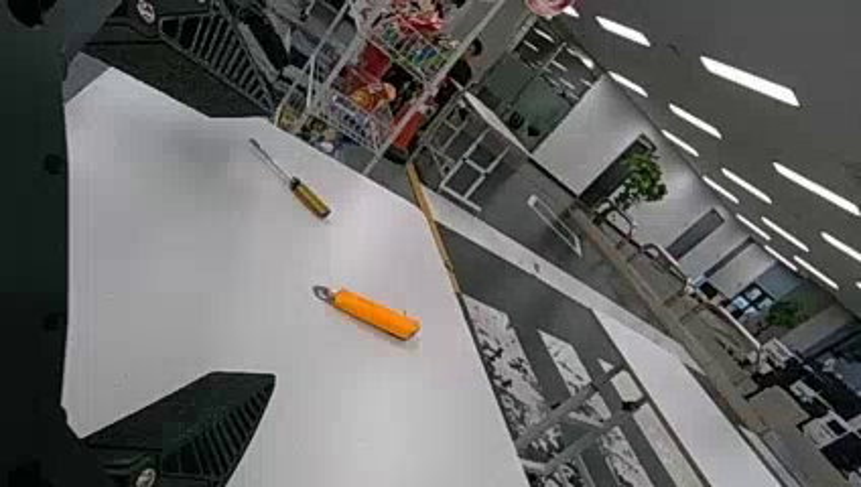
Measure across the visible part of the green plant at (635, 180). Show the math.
Actual size: about 80.4 cm
Endpoints: (629, 157), (642, 202)
Size in pixels = sqrt((642 - 629)^2 + (202 - 157)^2) = 47 px
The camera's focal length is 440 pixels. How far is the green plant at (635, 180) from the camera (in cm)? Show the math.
Depth = focal length * actual size / size in pixels = 440 * 80.4 / 47 = 752.7 cm
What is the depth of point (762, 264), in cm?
814.5
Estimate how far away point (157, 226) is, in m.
0.45
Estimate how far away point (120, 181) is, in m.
0.46
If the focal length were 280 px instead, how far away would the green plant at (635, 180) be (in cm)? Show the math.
Depth = focal length * actual size / size in pixels = 280 * 80.4 / 47 = 479.0 cm
